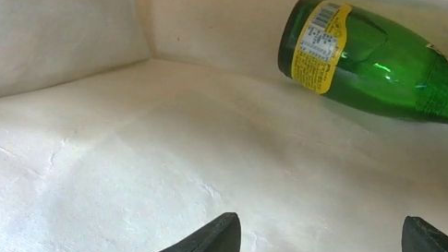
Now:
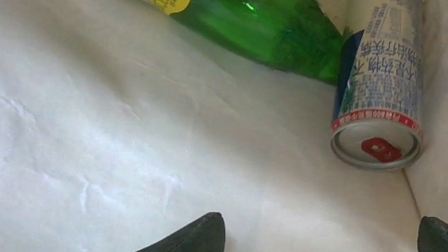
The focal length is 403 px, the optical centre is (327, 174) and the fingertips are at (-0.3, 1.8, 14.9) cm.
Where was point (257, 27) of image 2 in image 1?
[391, 87]
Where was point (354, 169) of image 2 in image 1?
out of view
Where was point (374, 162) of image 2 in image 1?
out of view
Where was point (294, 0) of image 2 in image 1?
[421, 58]
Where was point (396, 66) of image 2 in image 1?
out of view
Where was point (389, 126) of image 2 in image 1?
out of view
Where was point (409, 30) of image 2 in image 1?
out of view
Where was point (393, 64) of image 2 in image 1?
out of view
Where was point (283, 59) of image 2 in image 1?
[420, 112]
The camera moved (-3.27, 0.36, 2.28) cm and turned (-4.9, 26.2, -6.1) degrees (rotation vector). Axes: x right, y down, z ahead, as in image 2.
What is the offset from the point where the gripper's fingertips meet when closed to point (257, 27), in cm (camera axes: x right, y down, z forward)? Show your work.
In image 1: (391, 87)
Lens distortion: small
Corrected for the turn = (391, 87) rotated by (4.9, -26.2, 6.1) degrees = (214, 44)
Shift in x = 214 − 257 = -43 px
Pixels from centre = 214 − 327 = -113 px
Depth = (focal length × move right − pixels from centre × move ahead) ÷ shift = (403 × (-3.27) − (-113) × 2.28) ÷ (-43) = (-1317.81 − (-257.64)) ÷ (-43) = -1060.17 ÷ (-43) = 24.7 cm
Right of the camera = (x − centre x) × depth ÷ focal length = (257 − 327) × 24.7 ÷ 403 = -4.3 cm
Down from the camera = (y − centre y) × depth ÷ focal length = (27 − 174) × 24.7 ÷ 403 = -9.0 cm
Offset = (right, down, depth) − fingertips = (-4.3, -9.0, 24.7) − (-0.3, 1.8, 14.9) = (-4.0, -10.8, 9.8) cm
Between the fingers? no
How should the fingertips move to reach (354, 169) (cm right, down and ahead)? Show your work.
In image 1: out of view, so can't triangulate
Estimated depth ≈ 26.0 cm
Right of the camera = (x − centre x) × depth ÷ focal length = (354 − 327) × 26.0 ÷ 403 = 1.7 cm
Down from the camera = (y − centre y) × depth ÷ focal length = (169 − 174) × 26.0 ÷ 403 = -0.3 cm
Offset = (right, down, depth) − fingertips = (1.7, -0.3, 26.0) − (-0.3, 1.8, 14.9) = (2.0, -2.1, 11.1) cm
Between the fingers? no
